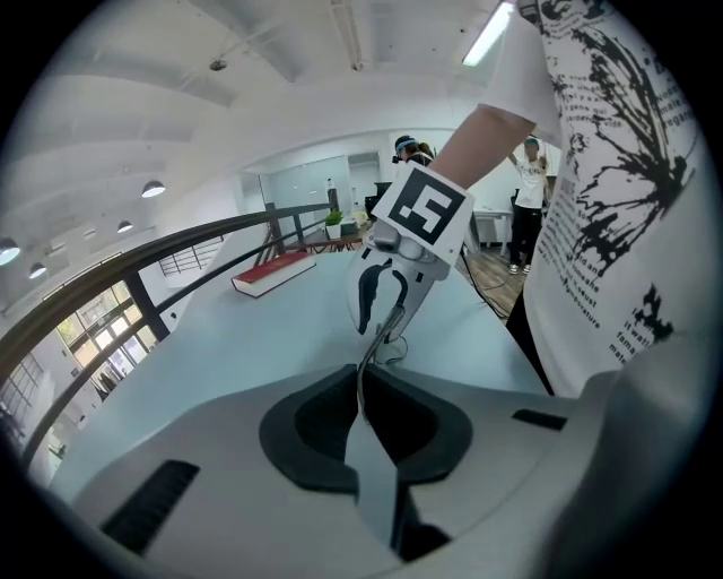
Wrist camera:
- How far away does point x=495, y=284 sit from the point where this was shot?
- 198 centimetres
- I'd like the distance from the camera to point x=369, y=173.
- 468 centimetres
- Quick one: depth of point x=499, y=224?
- 300 centimetres
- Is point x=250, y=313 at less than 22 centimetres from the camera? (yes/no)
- no
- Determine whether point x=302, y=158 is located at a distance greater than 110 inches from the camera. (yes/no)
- yes
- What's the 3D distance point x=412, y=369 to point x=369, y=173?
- 567 centimetres
